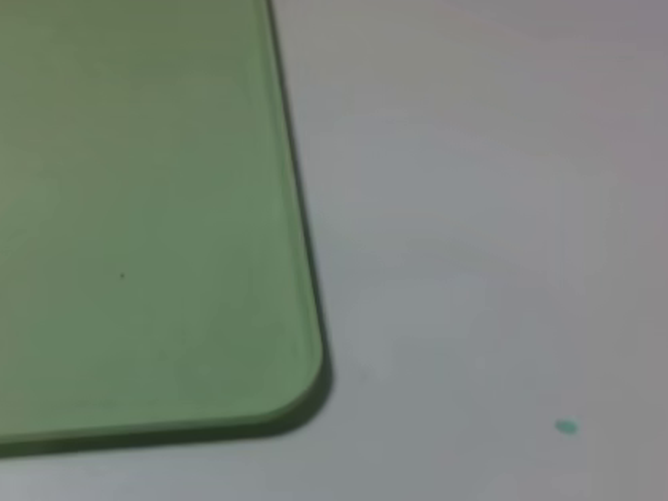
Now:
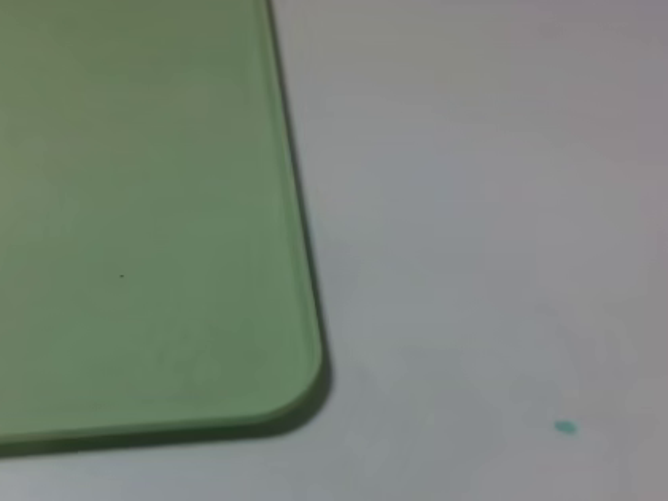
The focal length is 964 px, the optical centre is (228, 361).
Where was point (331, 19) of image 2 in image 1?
[331, 19]
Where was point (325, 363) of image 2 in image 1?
[326, 362]
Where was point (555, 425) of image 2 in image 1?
[555, 424]
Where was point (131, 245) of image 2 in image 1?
[130, 245]
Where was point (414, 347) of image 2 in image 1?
[414, 347]
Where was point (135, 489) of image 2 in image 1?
[136, 489]
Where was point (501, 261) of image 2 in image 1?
[501, 261]
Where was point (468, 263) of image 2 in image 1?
[468, 263]
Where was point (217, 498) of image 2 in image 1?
[217, 498]
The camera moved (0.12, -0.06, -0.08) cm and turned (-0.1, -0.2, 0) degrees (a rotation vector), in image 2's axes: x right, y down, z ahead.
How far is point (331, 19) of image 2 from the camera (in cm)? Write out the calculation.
Same point in image 1: (331, 19)
Lens distortion: small
Without the rotation = (331, 19) rotated by (0.1, 0.2, 0) degrees = (334, 17)
Shift in x = 334 - 331 = 3 px, too small to triangulate
Estimated depth: about 54.8 cm
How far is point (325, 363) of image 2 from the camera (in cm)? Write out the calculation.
Same point in image 1: (326, 362)
Lens distortion: small
Without the rotation = (326, 362) rotated by (0.1, 0.2, 0) degrees = (329, 360)
Shift in x = 329 - 325 = 4 px, too small to triangulate
Estimated depth: about 42.0 cm
